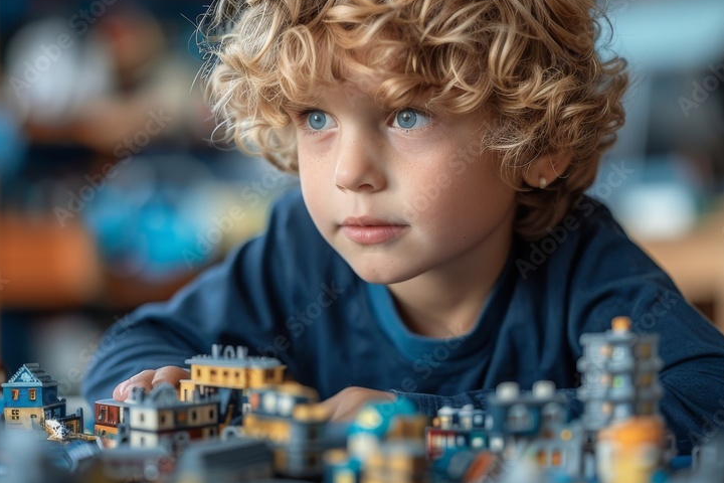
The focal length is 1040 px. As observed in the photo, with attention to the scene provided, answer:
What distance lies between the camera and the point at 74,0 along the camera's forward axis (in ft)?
8.35

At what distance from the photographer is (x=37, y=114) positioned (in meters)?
2.46

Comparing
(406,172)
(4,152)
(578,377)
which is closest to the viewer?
(406,172)

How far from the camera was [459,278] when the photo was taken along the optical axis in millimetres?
1097

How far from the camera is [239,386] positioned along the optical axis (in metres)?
0.79

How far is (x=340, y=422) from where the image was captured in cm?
75

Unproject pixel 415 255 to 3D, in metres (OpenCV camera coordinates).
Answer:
(0.05, 0.01, 0.92)

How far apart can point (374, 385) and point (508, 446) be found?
48 centimetres

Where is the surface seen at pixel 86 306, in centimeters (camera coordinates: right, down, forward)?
(-67, 16, 253)

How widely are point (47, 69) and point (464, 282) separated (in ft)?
5.29

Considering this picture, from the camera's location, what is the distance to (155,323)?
1.15 metres

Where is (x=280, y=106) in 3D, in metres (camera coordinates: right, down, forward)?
(-0.08, -0.13, 0.97)

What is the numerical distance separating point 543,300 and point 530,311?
2 cm

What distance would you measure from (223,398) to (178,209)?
1.77 m

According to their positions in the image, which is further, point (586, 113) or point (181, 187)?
point (181, 187)

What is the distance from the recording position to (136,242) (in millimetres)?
2491

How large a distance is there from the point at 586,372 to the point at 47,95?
78.5 inches

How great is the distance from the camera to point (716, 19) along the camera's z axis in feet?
8.65

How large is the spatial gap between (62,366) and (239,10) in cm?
164

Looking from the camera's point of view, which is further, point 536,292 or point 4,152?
point 4,152

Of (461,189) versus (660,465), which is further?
(461,189)

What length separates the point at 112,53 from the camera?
247 centimetres

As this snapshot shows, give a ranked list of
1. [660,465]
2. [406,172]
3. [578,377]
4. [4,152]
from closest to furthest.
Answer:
[660,465]
[406,172]
[578,377]
[4,152]
